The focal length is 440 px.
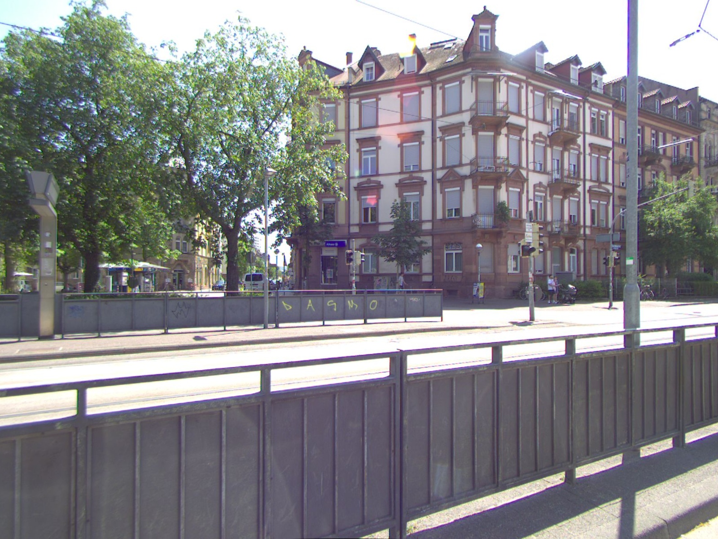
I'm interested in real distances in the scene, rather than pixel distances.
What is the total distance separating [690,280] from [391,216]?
23.8m

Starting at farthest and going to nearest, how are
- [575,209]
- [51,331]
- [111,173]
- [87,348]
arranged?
[575,209] → [111,173] → [51,331] → [87,348]

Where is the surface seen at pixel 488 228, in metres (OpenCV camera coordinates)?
(8.87, -2.69, 30.73)

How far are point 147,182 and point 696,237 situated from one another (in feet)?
123

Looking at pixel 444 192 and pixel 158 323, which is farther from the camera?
pixel 444 192

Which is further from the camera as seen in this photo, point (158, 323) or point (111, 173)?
point (111, 173)

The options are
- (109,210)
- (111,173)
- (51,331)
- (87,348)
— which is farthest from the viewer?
(109,210)

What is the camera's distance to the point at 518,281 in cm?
3086

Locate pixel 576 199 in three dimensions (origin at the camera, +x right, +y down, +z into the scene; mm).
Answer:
(17360, -5347, 35739)

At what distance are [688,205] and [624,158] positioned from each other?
3769 cm

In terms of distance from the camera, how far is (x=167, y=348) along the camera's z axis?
8685 millimetres

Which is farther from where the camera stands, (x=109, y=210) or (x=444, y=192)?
(x=444, y=192)

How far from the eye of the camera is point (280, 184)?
1929 centimetres

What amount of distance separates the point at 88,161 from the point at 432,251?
71.6 ft

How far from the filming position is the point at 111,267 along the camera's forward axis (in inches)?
1753

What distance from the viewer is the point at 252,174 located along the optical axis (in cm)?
1946

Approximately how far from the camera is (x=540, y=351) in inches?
350

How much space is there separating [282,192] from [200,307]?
996 cm

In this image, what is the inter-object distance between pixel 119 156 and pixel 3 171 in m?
5.92

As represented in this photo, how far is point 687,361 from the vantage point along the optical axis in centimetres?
387

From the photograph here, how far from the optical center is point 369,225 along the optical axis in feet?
112

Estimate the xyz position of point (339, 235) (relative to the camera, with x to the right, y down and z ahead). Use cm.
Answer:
(-159, -255, 3488)

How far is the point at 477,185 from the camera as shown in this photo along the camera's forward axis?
102ft
